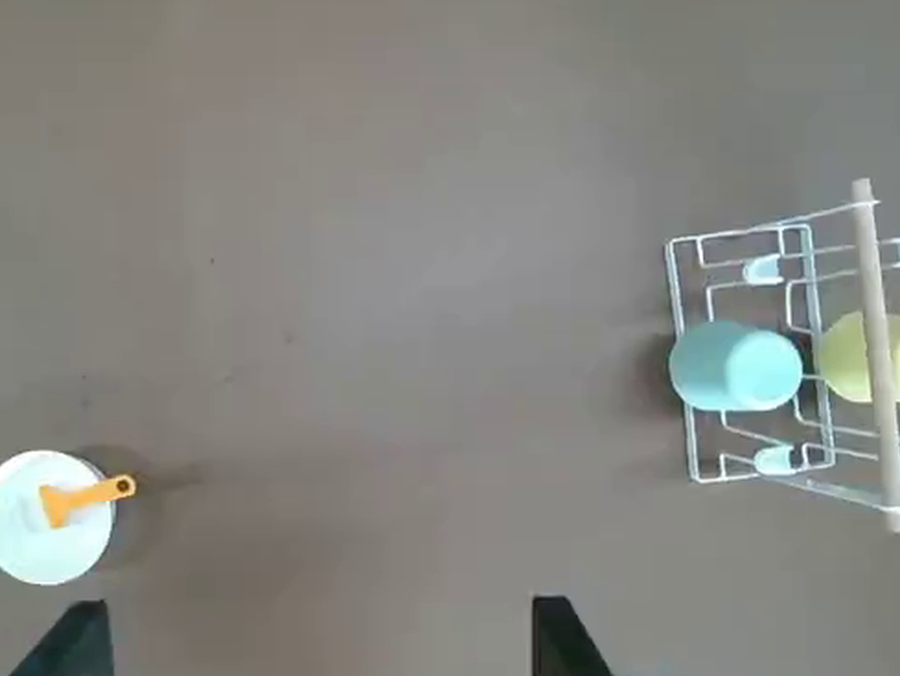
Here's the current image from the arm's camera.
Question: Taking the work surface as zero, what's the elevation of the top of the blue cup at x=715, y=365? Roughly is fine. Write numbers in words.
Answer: fifteen centimetres

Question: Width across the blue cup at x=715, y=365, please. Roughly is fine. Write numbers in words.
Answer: seven centimetres

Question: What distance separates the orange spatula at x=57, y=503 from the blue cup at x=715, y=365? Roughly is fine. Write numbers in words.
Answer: fifty-eight centimetres

